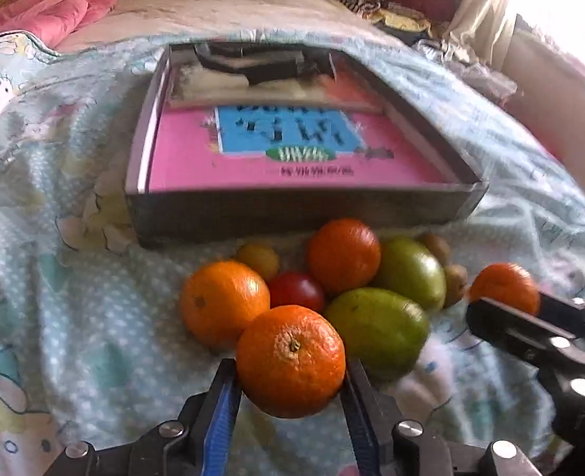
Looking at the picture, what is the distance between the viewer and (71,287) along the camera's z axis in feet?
0.452

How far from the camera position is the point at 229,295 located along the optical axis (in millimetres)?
129

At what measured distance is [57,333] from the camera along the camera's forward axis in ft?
0.380

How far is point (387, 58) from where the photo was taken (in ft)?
1.653

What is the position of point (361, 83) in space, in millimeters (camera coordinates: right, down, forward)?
(79, -183, 342)

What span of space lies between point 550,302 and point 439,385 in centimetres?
7.5

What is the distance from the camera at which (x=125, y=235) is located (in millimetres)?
164

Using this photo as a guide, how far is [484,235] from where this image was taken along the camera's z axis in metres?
0.211

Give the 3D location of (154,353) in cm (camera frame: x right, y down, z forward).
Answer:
(-6.0, 4.8, 12.3)

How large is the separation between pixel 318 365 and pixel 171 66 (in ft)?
1.214

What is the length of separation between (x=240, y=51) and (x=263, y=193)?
28.9 cm

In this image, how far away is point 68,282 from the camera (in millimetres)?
140

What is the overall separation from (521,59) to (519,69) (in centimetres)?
6.5

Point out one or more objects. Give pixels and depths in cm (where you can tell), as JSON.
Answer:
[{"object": "pink book", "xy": [290, 152], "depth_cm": 23.2}, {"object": "red tomato", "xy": [298, 289], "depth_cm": 15.3}, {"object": "pink quilt", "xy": [43, 12]}, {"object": "grey tray", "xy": [296, 218], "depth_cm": 17.3}]

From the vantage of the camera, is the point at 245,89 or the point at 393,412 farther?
the point at 245,89

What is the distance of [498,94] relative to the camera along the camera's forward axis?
114.7 centimetres

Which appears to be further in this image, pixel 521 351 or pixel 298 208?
pixel 298 208

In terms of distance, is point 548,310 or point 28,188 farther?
point 28,188
